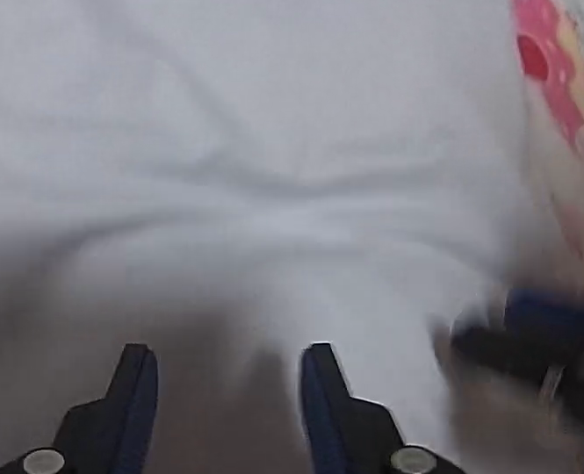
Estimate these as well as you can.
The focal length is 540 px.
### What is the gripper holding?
The gripper doesn't appear to be holding anything between its fingers.

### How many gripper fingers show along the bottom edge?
Two gripper fingers show along the bottom edge.

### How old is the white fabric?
I can't tell the white fabric's age from the photo.

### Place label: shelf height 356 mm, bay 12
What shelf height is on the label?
The label gives a shelf height of 356 mm.

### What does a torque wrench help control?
How tightly a fastener is turned

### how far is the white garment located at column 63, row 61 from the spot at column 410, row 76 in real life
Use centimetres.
It comes to 14.1 cm.

